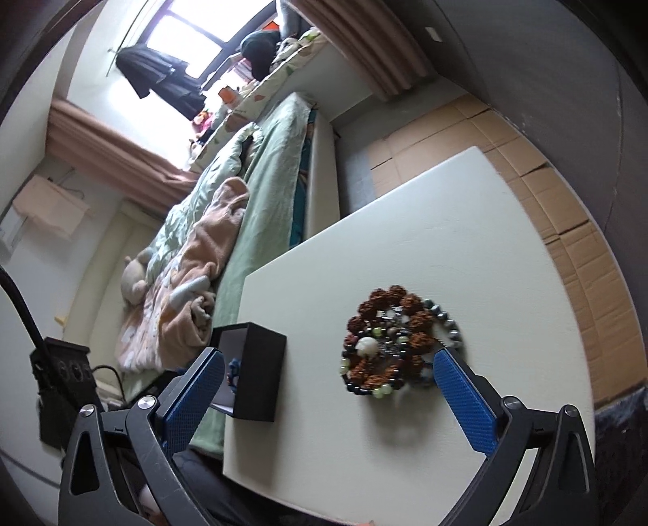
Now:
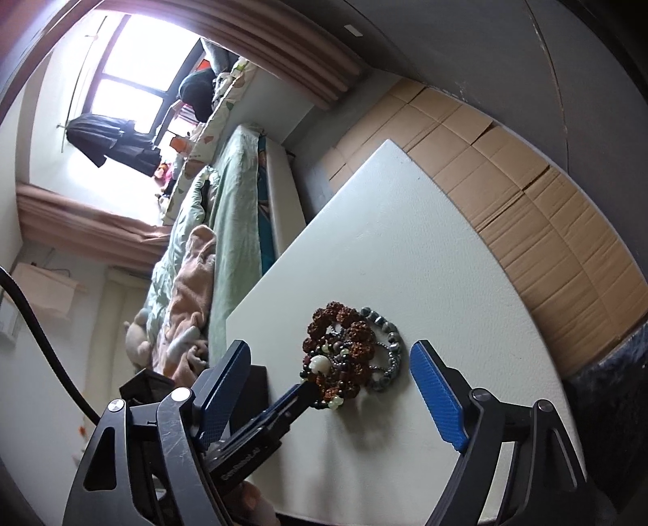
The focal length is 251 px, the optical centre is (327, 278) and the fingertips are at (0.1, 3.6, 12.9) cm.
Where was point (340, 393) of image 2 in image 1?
[392, 381]
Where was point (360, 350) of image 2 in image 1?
[423, 340]
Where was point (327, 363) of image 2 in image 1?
[376, 348]
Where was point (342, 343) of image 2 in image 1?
[399, 330]
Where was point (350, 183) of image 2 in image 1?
[429, 176]
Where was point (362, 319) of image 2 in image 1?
[426, 310]
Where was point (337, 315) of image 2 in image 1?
[402, 300]
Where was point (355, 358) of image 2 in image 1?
[415, 348]
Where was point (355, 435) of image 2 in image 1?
[384, 429]
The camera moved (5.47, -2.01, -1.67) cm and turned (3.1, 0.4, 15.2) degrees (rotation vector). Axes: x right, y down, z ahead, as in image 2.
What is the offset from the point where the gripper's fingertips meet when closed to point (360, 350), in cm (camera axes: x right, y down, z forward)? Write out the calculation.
Same point in image 1: (423, 340)
Lens distortion: too large to triangulate
Depth by eye ≈ 18.5 cm
Right of the camera ≈ 2.5 cm
Down from the camera ≈ 5.5 cm
From the fingertips = (right, down, depth) - fingertips = (2.5, 5.5, 18.5) - (0.1, 3.6, 12.9) = (2.4, 1.9, 5.6) cm
Would closing now pinch that exact spot? no
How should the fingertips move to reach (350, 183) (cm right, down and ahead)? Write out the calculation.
Same point in image 1: (429, 176)
Lens distortion: too large to triangulate
Depth by eye ≈ 28.0 cm
Right of the camera ≈ 2.7 cm
Down from the camera ≈ -11.3 cm
From the fingertips = (right, down, depth) - fingertips = (2.7, -11.3, 28.0) - (0.1, 3.6, 12.9) = (2.6, -14.9, 15.1) cm
Would closing now pinch that exact spot? no
